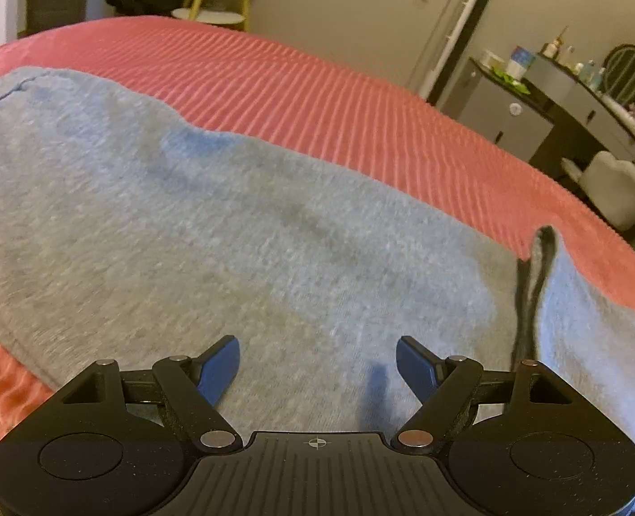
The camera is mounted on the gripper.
Going straight from the surface at [41, 213] to the surface at [481, 432] covers 242 mm.
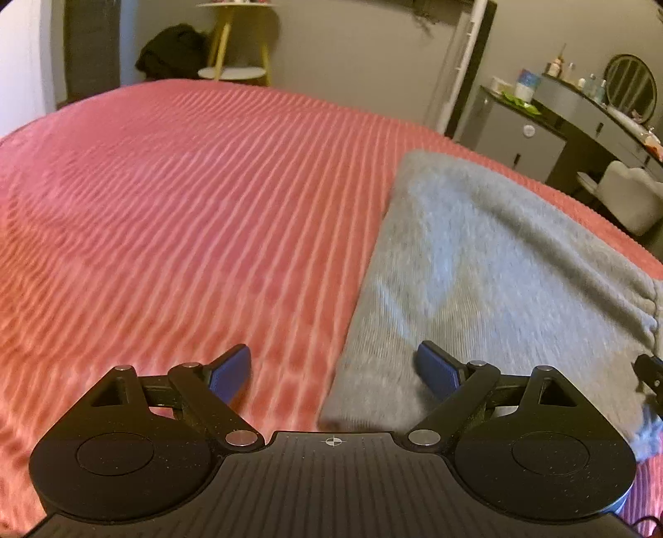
Going straight from the surface at [300, 18] to the surface at [139, 146] covers 1650 mm.
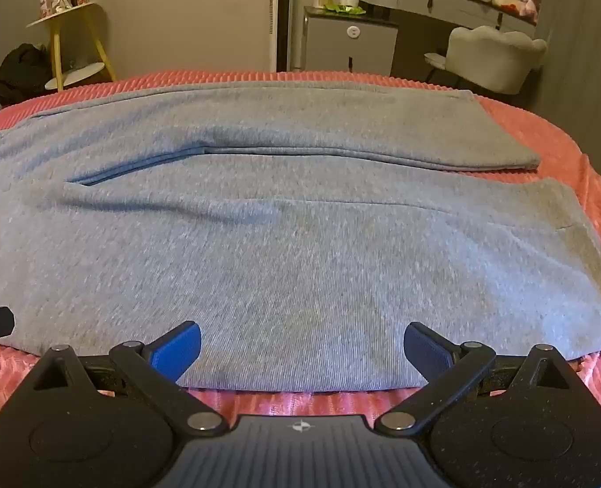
Going straight from the surface at [309, 272] to the surface at [296, 379] covers 84 mm.
